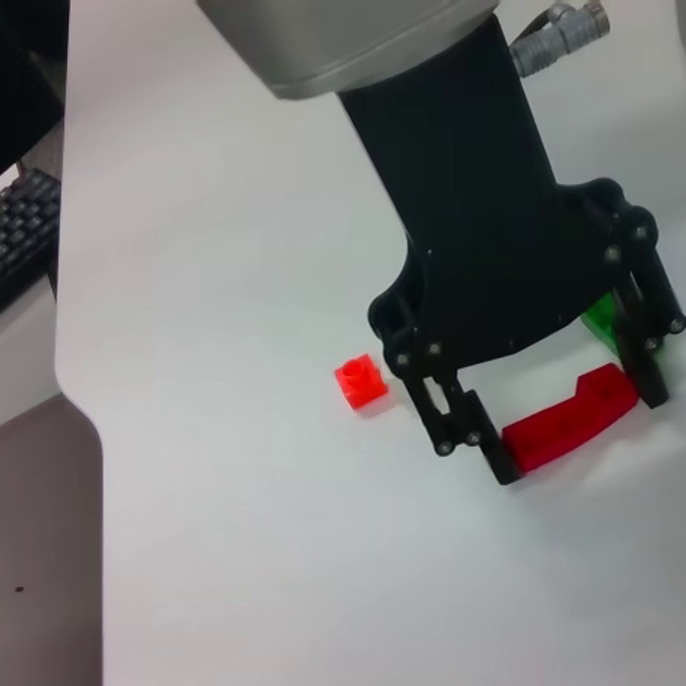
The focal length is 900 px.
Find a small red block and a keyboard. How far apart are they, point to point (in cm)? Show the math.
Small red block: pixel (358, 378), depth ≈ 34.4 cm
Keyboard: pixel (12, 228), depth ≈ 79.3 cm
Gap in the image plane ≈ 36.6 cm
Depth gap = 79.3 − 34.4 = 44.9 cm
Straight-line distance = √(gap in the image plane² + depth gap²) = √(36.6² + 44.9²) = 57.9 cm
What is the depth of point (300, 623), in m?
0.303
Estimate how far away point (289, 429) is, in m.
0.354
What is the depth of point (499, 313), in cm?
25.2
